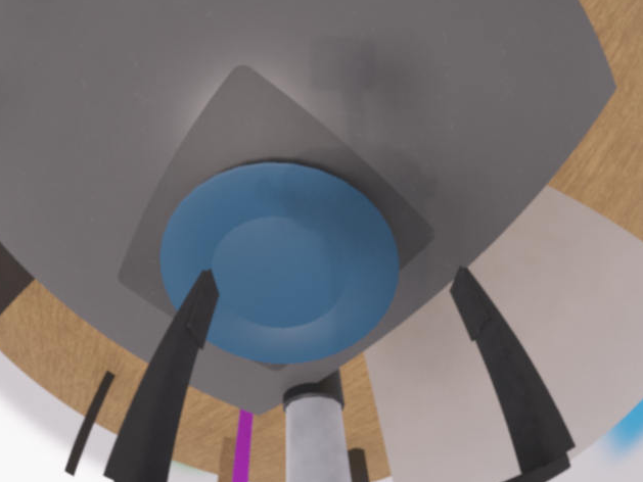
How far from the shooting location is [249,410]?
378 millimetres

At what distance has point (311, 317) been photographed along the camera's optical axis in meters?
0.279

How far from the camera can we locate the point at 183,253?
22.6 cm

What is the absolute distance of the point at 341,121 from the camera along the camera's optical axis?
0.648 feet

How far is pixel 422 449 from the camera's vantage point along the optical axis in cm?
46.1

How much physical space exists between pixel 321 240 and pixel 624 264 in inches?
24.34

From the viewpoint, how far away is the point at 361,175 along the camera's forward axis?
21.8cm

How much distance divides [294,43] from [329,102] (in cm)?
5.4

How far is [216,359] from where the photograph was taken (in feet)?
1.029

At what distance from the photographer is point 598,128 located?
3.396 feet

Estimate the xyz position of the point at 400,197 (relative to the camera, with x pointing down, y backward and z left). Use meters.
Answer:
(-0.037, -0.229, -0.067)

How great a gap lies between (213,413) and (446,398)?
7.418 ft

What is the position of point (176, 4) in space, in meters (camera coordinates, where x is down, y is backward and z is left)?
(-0.184, -0.139, 0.113)

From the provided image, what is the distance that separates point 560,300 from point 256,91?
0.645 meters

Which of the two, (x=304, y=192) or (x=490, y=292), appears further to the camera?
(x=490, y=292)

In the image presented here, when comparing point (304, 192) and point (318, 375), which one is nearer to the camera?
point (304, 192)

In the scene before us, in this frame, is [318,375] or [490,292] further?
[490,292]
